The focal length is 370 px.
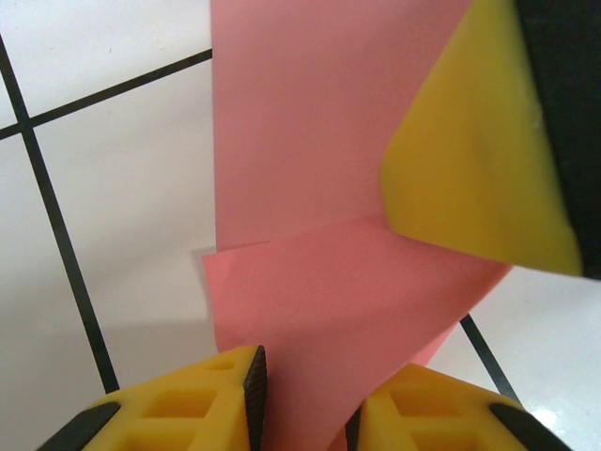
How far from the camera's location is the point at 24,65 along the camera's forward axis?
12.9cm

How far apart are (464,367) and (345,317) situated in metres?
0.045

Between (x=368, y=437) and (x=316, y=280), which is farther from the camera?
(x=316, y=280)

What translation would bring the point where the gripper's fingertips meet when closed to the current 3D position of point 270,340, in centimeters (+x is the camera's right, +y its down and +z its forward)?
(-0.8, -0.6, 0.0)

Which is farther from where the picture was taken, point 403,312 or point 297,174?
point 297,174

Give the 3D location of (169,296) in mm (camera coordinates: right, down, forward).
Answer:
(-38, 20, 110)

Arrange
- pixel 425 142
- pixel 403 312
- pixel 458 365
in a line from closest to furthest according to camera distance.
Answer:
pixel 425 142 → pixel 403 312 → pixel 458 365

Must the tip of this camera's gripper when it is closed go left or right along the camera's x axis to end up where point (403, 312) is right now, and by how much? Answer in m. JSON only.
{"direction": "right", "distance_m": 0.022}

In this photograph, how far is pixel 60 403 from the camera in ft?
0.335

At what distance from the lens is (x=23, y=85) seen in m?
0.127

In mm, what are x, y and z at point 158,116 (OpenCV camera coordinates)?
(-47, -38, 125)

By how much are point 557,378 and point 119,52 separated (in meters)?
0.176

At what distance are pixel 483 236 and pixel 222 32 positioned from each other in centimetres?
12.4

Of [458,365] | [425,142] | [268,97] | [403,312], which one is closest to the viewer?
[425,142]

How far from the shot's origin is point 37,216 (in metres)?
0.115

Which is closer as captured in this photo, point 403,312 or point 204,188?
point 403,312

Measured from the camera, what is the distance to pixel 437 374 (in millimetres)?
75

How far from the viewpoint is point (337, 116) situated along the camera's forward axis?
123 mm

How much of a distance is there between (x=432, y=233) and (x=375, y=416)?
31mm

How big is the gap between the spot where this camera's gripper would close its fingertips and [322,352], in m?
0.012

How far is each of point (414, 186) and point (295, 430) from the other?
0.187 ft

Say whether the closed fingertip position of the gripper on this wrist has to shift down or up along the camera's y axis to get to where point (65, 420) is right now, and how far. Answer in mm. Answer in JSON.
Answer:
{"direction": "down", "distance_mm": 19}

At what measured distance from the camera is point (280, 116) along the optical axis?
124mm

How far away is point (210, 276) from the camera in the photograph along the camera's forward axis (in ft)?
0.363

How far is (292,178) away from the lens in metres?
0.118

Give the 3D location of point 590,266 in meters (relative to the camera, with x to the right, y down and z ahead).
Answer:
(0.029, 0.004, 0.036)

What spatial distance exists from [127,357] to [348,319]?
6.5 cm
